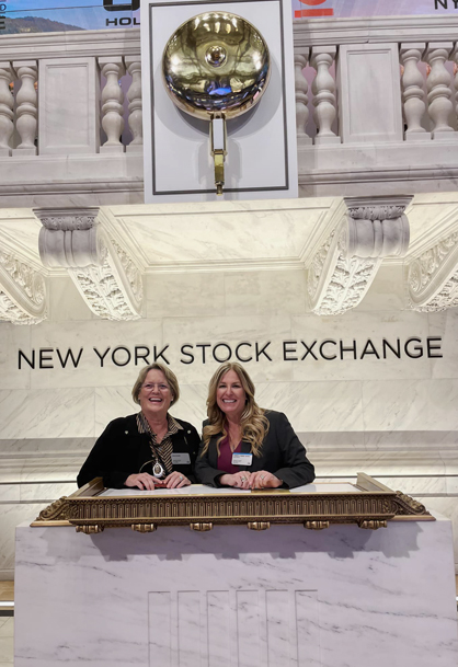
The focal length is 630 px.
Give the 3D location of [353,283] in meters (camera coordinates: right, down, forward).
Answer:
(0.99, -0.40, 5.01)

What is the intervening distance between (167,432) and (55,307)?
127 inches

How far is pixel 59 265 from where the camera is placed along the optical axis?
4.43 m

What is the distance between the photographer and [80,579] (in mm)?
2846

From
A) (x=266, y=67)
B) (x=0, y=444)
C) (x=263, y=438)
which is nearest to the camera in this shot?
(x=263, y=438)

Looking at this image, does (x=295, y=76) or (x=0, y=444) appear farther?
(x=0, y=444)

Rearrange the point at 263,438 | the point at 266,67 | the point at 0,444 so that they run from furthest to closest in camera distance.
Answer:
1. the point at 0,444
2. the point at 266,67
3. the point at 263,438

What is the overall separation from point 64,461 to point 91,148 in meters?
3.10

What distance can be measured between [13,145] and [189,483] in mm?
2953

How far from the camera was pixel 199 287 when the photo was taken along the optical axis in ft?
20.9

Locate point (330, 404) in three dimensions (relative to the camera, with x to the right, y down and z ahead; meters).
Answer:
(0.99, 0.70, 6.16)

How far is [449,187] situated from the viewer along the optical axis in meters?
4.36

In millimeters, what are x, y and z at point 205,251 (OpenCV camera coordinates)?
(-216, -753, 5762)

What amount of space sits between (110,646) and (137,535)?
1.62 feet

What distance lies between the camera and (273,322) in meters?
6.30

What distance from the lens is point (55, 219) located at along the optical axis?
173 inches

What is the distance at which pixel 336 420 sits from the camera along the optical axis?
6129 millimetres

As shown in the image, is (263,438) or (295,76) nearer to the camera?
(263,438)

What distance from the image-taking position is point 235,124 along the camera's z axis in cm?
423

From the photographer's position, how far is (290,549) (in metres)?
2.85

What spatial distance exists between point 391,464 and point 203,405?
1902mm

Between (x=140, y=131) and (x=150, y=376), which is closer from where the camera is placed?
(x=150, y=376)

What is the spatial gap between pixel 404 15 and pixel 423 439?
369 cm
